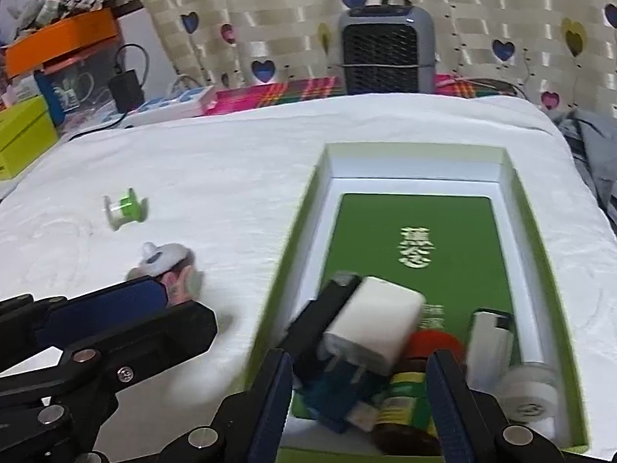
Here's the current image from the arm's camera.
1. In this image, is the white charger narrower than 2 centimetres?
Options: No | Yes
No
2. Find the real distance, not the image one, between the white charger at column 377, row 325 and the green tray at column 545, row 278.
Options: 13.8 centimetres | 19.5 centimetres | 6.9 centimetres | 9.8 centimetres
9.8 centimetres
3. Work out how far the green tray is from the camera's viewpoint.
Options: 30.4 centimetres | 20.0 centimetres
20.0 centimetres
